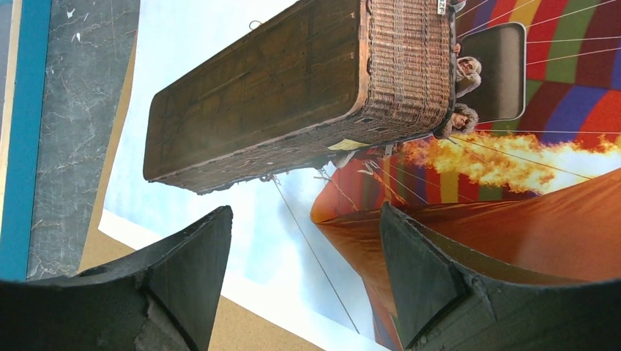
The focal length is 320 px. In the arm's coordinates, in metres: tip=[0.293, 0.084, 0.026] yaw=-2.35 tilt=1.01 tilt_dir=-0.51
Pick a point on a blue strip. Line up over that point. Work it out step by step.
Blue strip: at (18, 146)
Spot straight below the gripper: (319, 210)
Offset right in the image ~ -0.266 m
Offset up in the image ~ 0.050 m
Image right, in the arm's axes = (cos(yaw), sin(yaw)) = (cos(-2.35), sin(-2.35)) = (-0.703, -0.711)
Image up, in the arm's axes = (-sin(yaw), cos(yaw)) = (0.711, -0.703)
Move = offset right * image right + offset up * image up = -0.266 * (-0.703, -0.711) + 0.050 * (0.711, -0.703) = (0.223, 0.154) m
Goal = tip + move = (0.293, 0.084) + (0.223, 0.154) = (0.516, 0.238) m
Distance to move = sqrt(0.223**2 + 0.154**2) = 0.271 m
Lined up before the move (within 0.02 m)? 0.271 >= 0.02, so no
